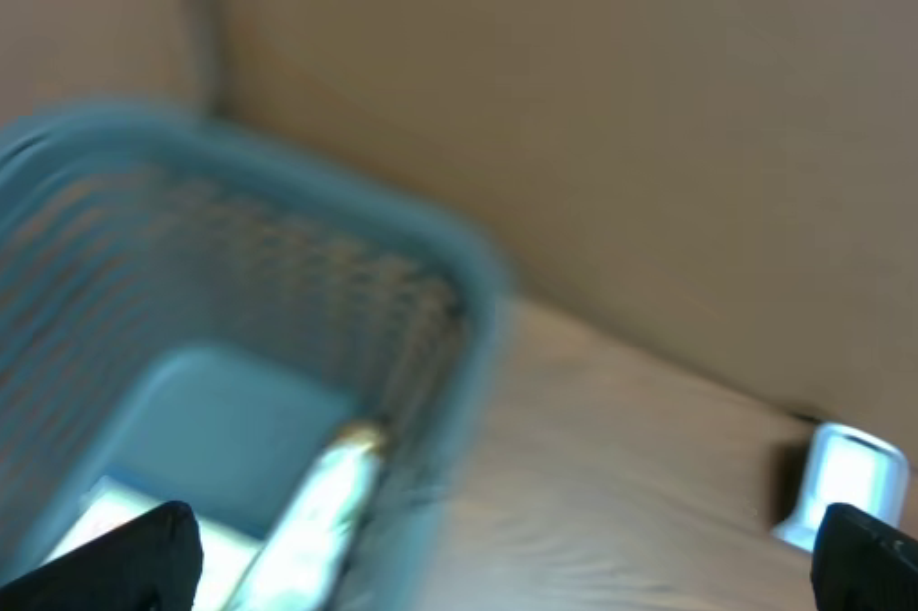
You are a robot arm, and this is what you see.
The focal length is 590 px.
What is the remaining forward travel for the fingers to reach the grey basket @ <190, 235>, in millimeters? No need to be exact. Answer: 337mm
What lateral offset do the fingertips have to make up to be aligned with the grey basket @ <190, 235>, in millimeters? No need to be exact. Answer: Left by 222mm
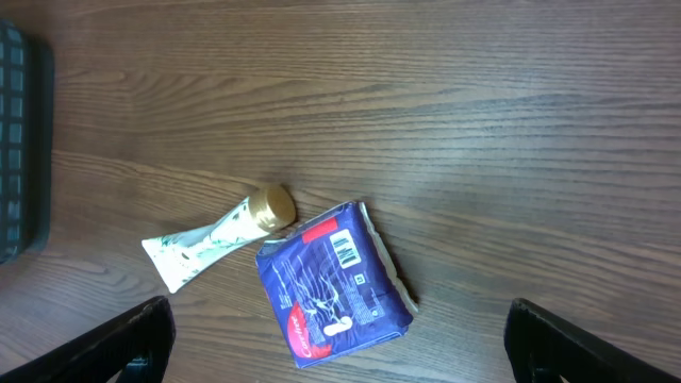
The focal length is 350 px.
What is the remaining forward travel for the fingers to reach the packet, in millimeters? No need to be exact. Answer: 181mm
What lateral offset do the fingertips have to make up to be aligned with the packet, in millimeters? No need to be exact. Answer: Left by 6mm
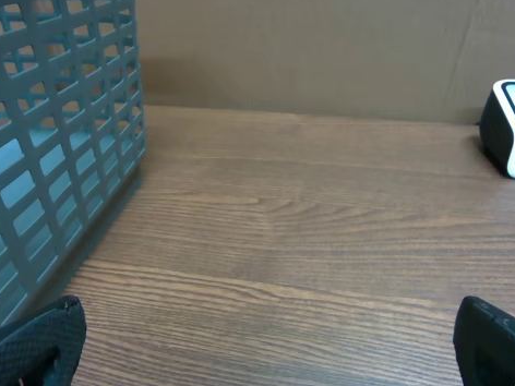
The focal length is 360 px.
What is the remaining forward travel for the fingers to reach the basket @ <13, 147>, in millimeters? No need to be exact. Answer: 138mm
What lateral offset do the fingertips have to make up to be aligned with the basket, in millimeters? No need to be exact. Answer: Left by 156mm
